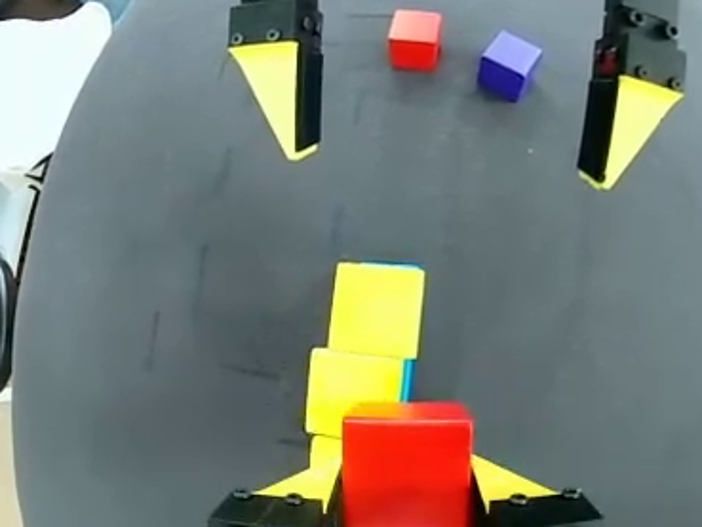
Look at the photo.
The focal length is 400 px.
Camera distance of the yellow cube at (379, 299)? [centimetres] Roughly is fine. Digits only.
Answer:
14
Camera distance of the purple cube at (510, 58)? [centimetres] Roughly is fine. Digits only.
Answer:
21
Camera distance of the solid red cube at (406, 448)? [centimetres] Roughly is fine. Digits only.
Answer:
10
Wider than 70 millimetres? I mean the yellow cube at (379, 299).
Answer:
No.
